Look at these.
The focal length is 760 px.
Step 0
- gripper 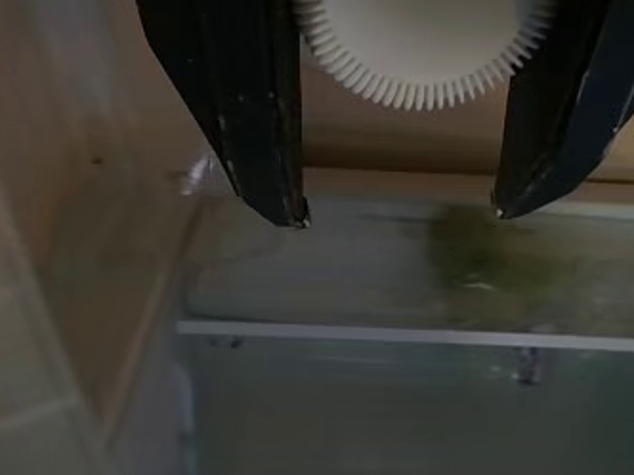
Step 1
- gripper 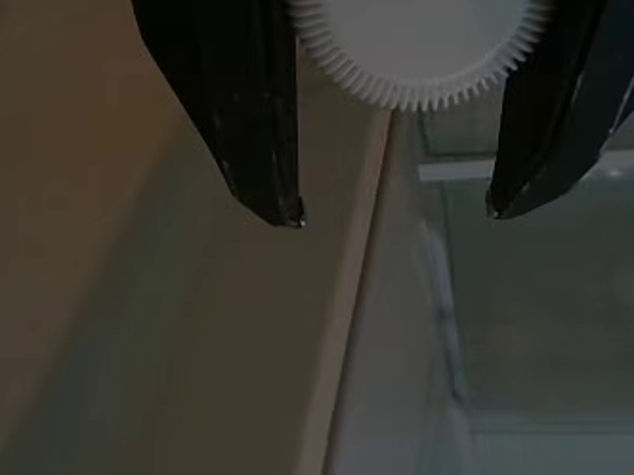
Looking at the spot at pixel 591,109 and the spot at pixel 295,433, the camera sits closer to the spot at pixel 591,109.
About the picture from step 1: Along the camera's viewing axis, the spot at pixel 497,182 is 10.2 centimeters out.
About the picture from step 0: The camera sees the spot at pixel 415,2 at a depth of 7.9 centimeters.
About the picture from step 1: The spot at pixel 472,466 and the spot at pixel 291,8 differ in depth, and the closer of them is the spot at pixel 291,8.
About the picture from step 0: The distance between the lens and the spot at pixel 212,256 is 59.1 centimeters.
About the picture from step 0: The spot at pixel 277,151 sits 8.7 centimeters from the camera.
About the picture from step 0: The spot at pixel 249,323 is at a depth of 53.6 centimeters.
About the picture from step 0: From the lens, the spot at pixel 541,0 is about 7.9 centimeters away.
